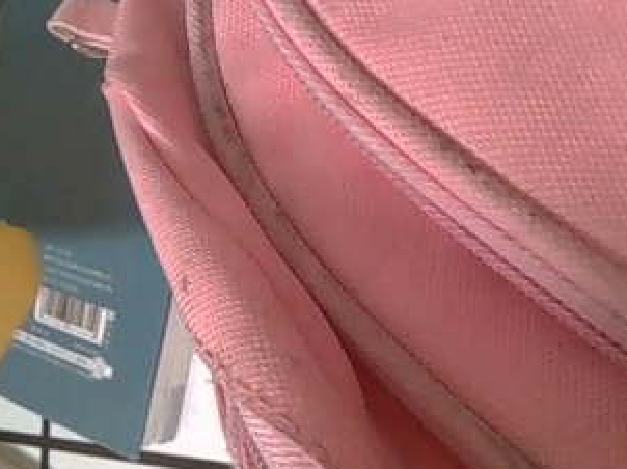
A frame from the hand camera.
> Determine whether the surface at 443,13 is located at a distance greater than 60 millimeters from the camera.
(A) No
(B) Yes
B
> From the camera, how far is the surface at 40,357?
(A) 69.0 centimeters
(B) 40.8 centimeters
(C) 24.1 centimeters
C
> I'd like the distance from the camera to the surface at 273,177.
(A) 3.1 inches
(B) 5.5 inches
B
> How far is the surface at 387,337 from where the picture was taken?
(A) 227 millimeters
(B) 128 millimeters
B
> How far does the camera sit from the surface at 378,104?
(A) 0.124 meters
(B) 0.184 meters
A
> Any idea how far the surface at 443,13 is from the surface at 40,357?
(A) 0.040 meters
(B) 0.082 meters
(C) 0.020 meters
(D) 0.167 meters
D
